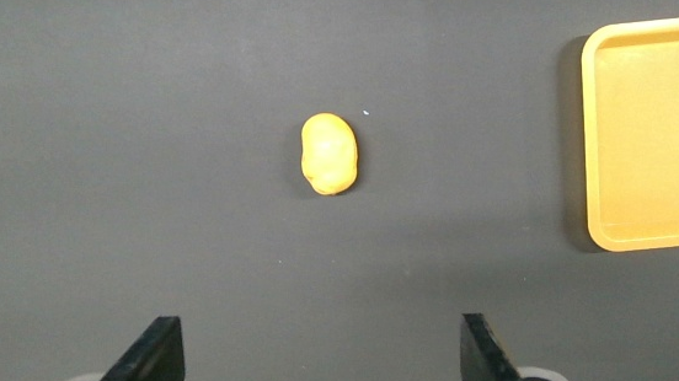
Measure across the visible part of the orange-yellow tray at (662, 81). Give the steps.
Physical size ≈ 26.1 cm
Opposite edges: (661, 21), (670, 246)
Size in the image = √((670 - 661)² + (246 - 21)²) = 225 px
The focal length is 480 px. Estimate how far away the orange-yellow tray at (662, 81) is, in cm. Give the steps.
Depth = focal length · physical size / size in the image = 480 · 26.1 / 225 = 55.7 cm
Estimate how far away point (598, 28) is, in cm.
55.9
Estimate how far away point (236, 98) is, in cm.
57.7
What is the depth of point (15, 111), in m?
0.583
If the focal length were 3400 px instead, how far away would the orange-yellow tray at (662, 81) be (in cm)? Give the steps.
Depth = focal length · physical size / size in the image = 3400 · 26.1 / 225 = 394.4 cm
